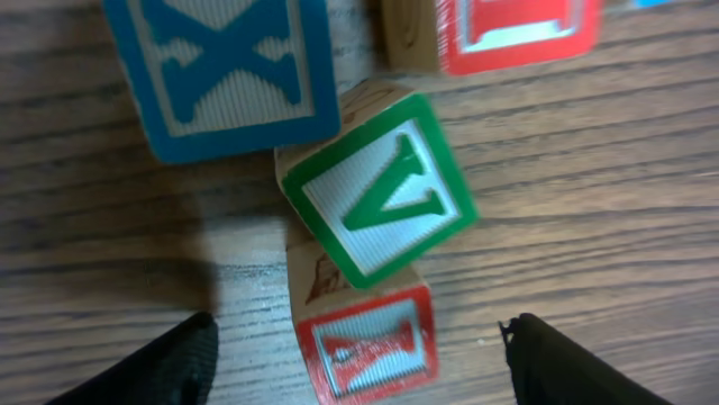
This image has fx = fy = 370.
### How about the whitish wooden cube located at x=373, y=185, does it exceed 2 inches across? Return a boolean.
False

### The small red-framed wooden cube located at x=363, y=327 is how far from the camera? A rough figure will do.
3 inches

